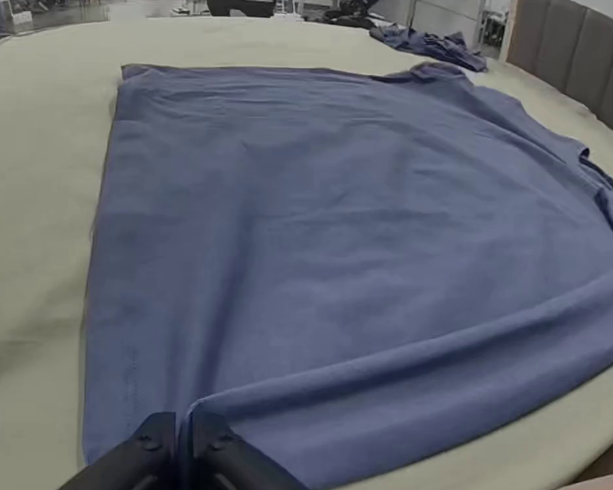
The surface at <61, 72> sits 41 cm from the camera.
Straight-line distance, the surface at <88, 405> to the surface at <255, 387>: 6 cm.
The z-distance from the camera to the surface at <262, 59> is 52 cm.
